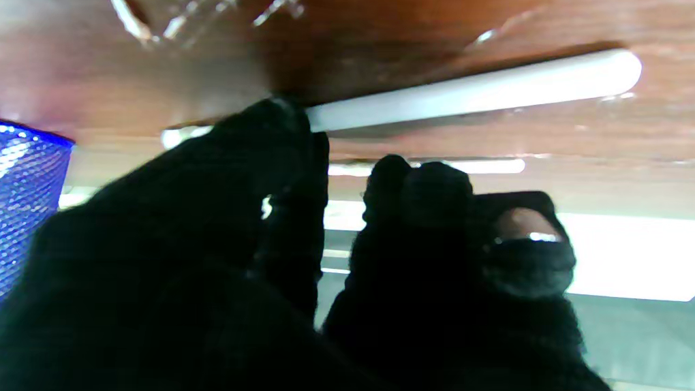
**Question:** How far is pixel (116, 356) from me, looking through this camera? Give it in mm. Leave out the unit.
**Answer:** 49

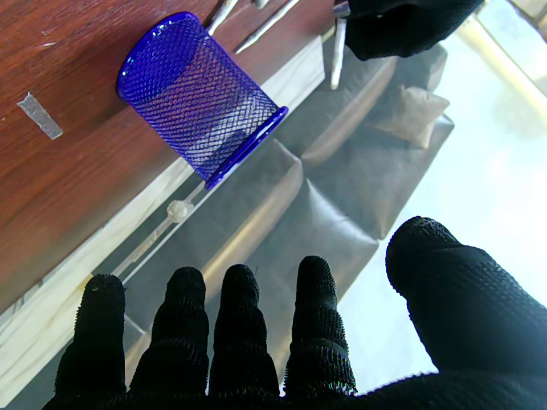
**Question:** How far is pixel (229, 258) from me, looking through this camera? Give it in mm. Leave out the unit.
**Answer:** 558

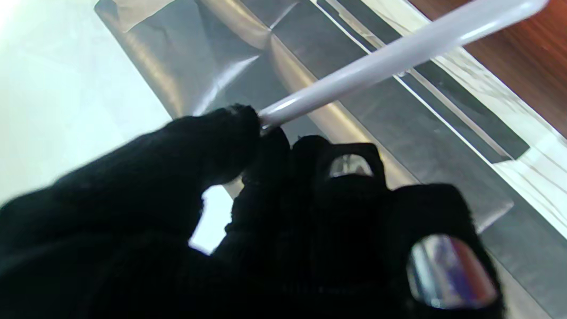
**Question:** How far is pixel (482, 300) from me, looking through this camera? Give it in mm. Leave out the unit.
**Answer:** 60

